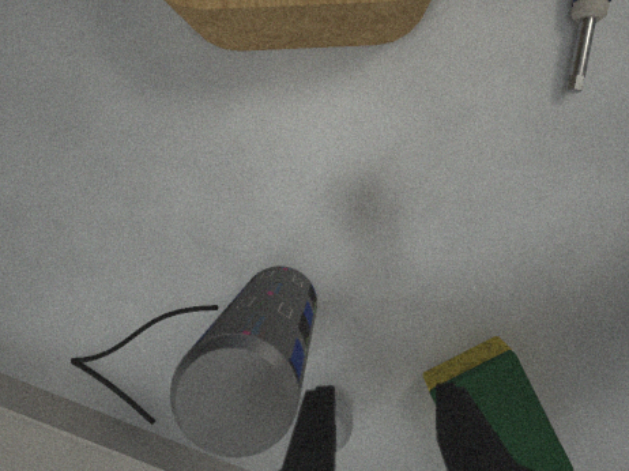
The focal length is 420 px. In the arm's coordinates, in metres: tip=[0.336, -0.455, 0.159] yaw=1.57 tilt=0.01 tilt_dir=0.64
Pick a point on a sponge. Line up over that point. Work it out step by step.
Sponge: pixel (504, 402)
Where the gripper would land: (360, 273)
Gap right in the image ≈ 0.091 m
Gap up in the image ≈ -0.082 m
Image right, in the arm's axes = (cos(yaw), sin(yaw)) = (cos(1.57), sin(1.57)) = (0.001, 1.000)
Image up, in the arm's axes = (-sin(yaw), cos(yaw)) = (-1.000, 0.001)
Move = gap right · image right + gap up · image up = 0.091 · (0.001, 1.000) + (-0.082) · (-1.000, 0.001) = (0.082, 0.091) m
New position = tip + move = (0.336, -0.455) + (0.082, 0.091) = (0.418, -0.364) m
Length of the move = √(0.082² + 0.091²) = 0.122 m
Lined up already (within 0.02 m)? 0.122 ≥ 0.02, so no
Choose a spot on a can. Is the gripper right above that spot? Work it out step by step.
Can: pixel (248, 368)
Where the gripper would land: (360, 273)
Gap right in the image ≈ -0.051 m
Gap up in the image ≈ -0.005 m
Image right, in the arm's axes = (cos(yaw), sin(yaw)) = (cos(1.57), sin(1.57)) = (0.001, 1.000)
Image up, in the arm's axes = (-sin(yaw), cos(yaw)) = (-1.000, 0.001)
Move = gap right · image right + gap up · image up = -0.051 · (0.001, 1.000) + (-0.005) · (-1.000, 0.001) = (0.005, -0.051) m
New position = tip + move = (0.336, -0.455) + (0.005, -0.051) = (0.341, -0.506) m
Length of the move = √(0.005² + (-0.051)²) = 0.051 m
Lined up (within 0.02 m)? 0.051 ≥ 0.02, so no
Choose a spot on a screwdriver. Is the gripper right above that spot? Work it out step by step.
Screwdriver: pixel (591, 4)
Where the gripper would land: (360, 273)
Gap right in the image ≈ 0.150 m
Gap up in the image ≈ 0.174 m
Image right, in the arm's axes = (cos(yaw), sin(yaw)) = (cos(1.57), sin(1.57)) = (0.001, 1.000)
Image up, in the arm's axes = (-sin(yaw), cos(yaw)) = (-1.000, 0.001)
Move = gap right · image right + gap up · image up = 0.150 · (0.001, 1.000) + 0.174 · (-1.000, 0.001) = (-0.174, 0.150) m
New position = tip + move = (0.336, -0.455) + (-0.174, 0.150) = (0.162, -0.305) m
Length of the move = √((-0.174)² + 0.150²) = 0.230 m
Lined up (within 0.02 m)? 0.230 ≥ 0.02, so no
